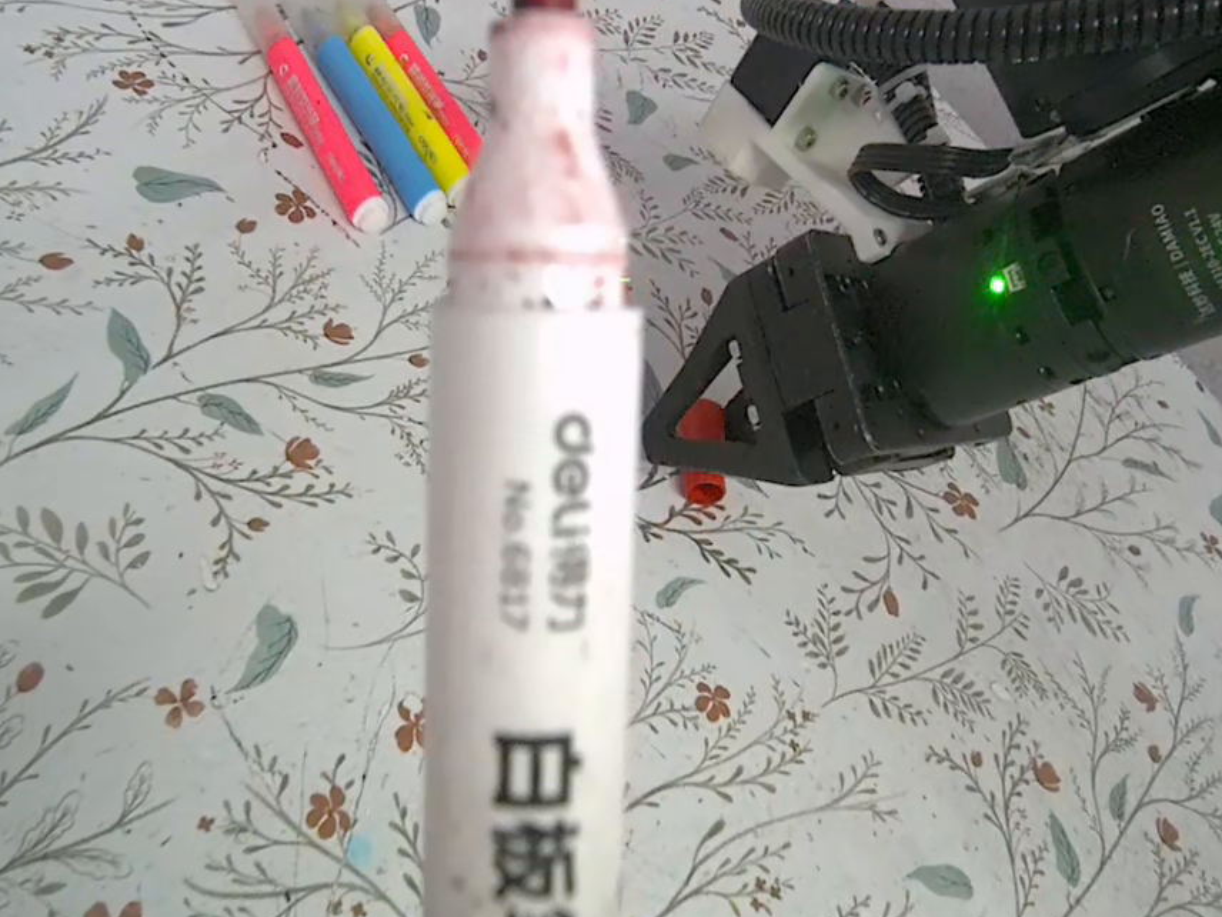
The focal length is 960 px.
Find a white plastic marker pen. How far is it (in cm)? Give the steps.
Location: (531, 562)
Opposite edges: (426, 603), (632, 611)
Span in the image = sqrt((632 - 426)^2 + (611 - 603)^2) = 206 px
Real span ≈ 1.4 cm
Depth = focal length * real span / span in the image = 960 * 1.4 / 206 = 6.5 cm
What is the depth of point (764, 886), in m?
0.299
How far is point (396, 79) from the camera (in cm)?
42.9
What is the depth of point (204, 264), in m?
0.351
